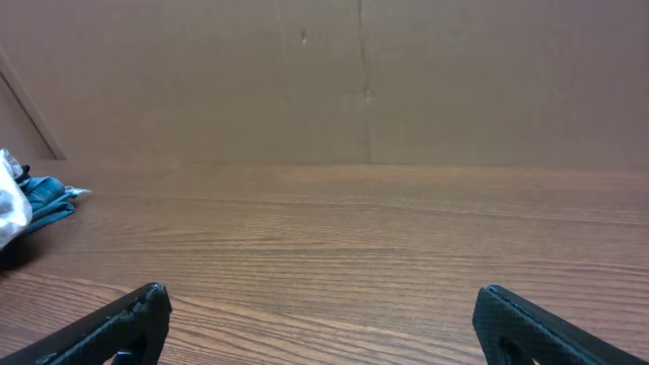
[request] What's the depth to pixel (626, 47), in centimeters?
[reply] Approximately 44.7 cm.
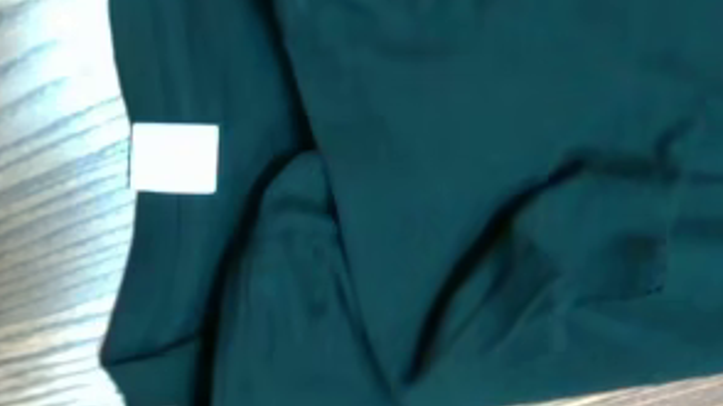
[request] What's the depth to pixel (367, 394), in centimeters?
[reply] Approximately 35.3 cm.
